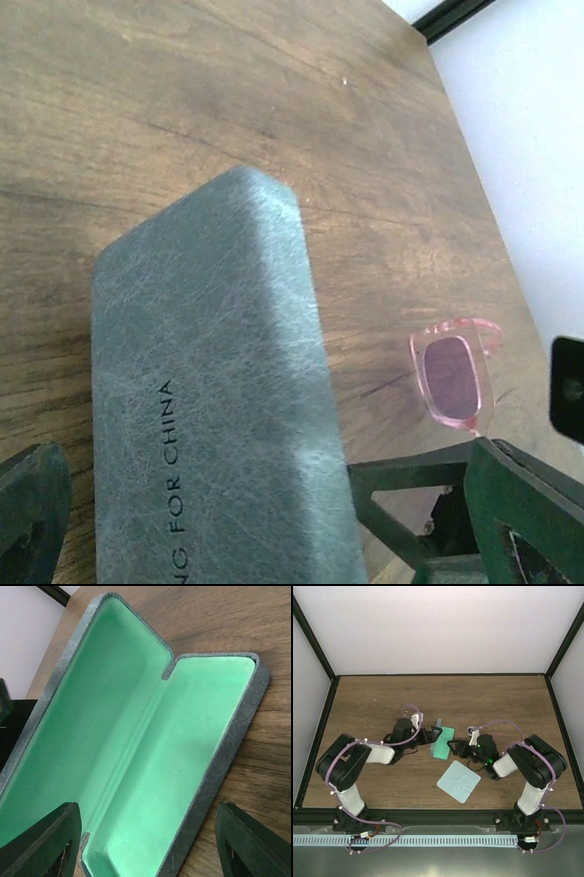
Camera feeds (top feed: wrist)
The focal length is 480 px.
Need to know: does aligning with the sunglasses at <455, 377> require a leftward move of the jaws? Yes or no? no
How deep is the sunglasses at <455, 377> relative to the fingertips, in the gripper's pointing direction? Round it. Looks like 17 centimetres.
